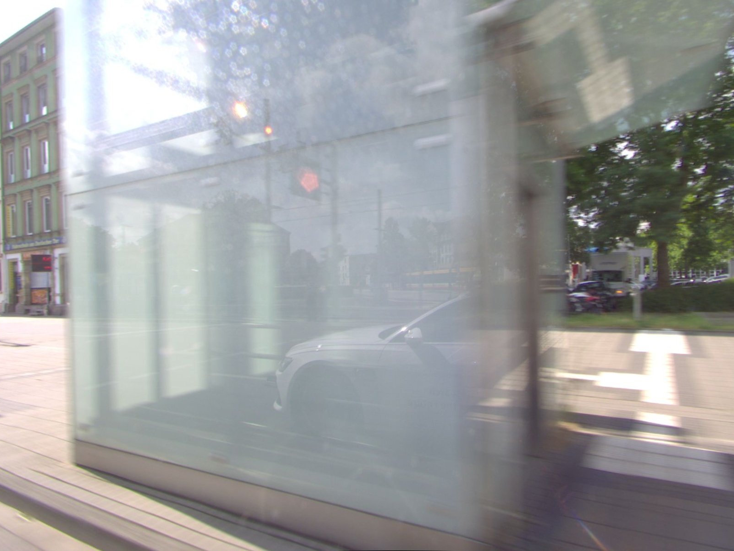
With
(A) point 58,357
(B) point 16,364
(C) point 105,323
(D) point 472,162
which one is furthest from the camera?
(A) point 58,357

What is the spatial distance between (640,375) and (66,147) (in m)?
7.48

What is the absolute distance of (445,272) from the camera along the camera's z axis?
83.7 inches

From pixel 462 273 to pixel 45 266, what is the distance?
31692 mm

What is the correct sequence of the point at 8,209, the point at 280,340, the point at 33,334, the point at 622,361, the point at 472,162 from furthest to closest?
the point at 8,209 → the point at 33,334 → the point at 622,361 → the point at 280,340 → the point at 472,162

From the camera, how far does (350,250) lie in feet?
7.79

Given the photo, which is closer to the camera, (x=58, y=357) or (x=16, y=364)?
(x=16, y=364)

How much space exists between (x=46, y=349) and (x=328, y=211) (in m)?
13.2

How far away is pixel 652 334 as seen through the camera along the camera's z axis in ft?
33.7

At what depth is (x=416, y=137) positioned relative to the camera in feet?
7.24

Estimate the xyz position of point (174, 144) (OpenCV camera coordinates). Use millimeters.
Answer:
(-1269, -827, 3073)

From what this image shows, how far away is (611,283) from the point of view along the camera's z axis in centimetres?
2517

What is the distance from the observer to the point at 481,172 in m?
2.08

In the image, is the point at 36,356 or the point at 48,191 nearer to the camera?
the point at 36,356

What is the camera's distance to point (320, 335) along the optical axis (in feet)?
8.03

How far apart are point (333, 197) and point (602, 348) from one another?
821 cm

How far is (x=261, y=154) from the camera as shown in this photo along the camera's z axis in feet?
8.76

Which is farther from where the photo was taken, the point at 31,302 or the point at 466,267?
the point at 31,302

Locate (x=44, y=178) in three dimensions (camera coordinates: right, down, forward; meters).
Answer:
(-20.01, -5.78, 29.41)

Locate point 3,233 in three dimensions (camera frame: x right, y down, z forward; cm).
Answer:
(-2506, -279, 3273)

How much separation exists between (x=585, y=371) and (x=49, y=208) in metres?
33.1

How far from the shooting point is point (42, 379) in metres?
7.97

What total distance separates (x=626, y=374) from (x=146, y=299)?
6.66 meters
